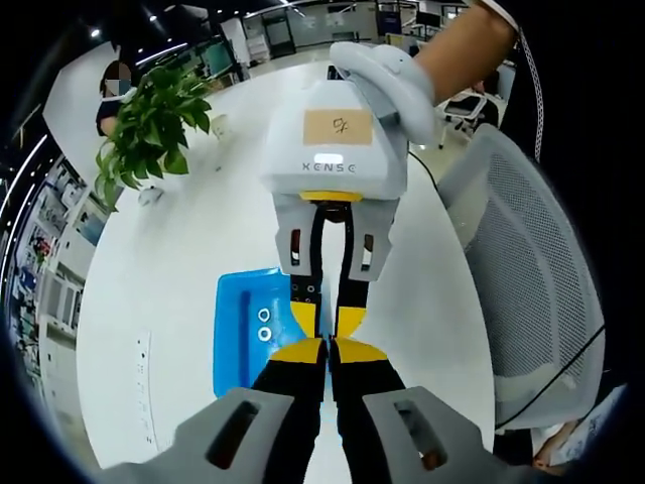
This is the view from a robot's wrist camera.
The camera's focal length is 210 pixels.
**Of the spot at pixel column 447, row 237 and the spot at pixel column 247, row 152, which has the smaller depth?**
spot at pixel column 447, row 237

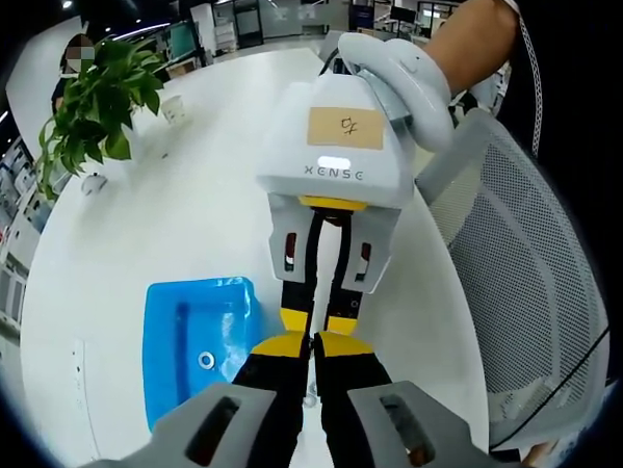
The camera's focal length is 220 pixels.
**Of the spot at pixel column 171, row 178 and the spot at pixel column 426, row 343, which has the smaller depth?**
spot at pixel column 426, row 343

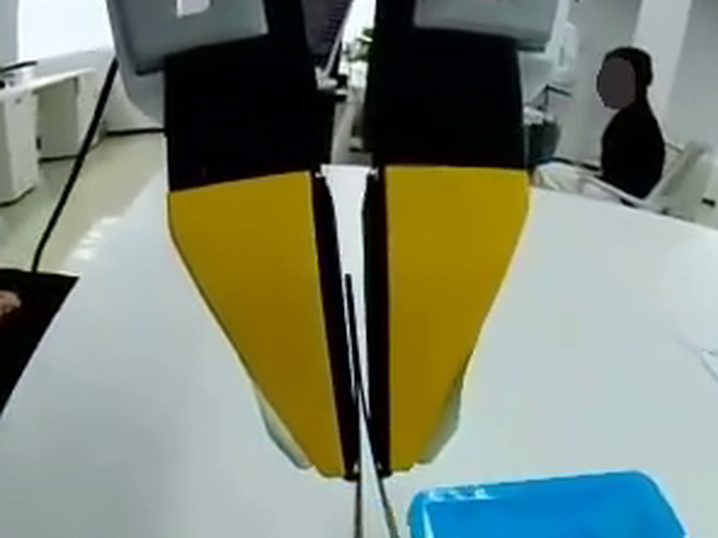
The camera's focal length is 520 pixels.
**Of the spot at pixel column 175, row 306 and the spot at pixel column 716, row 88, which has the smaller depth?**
spot at pixel column 175, row 306

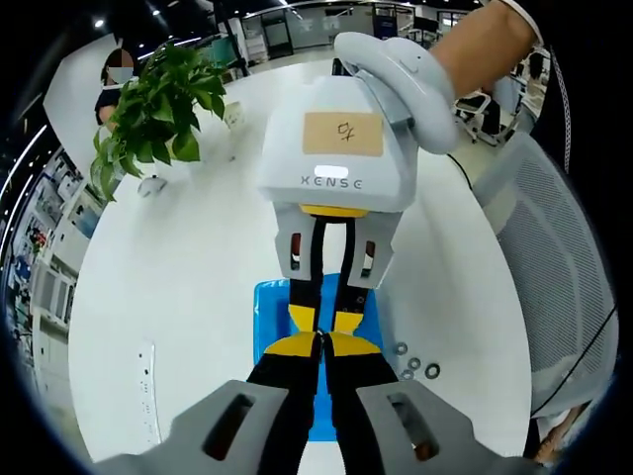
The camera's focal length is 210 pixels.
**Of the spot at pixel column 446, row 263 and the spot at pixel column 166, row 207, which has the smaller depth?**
spot at pixel column 446, row 263

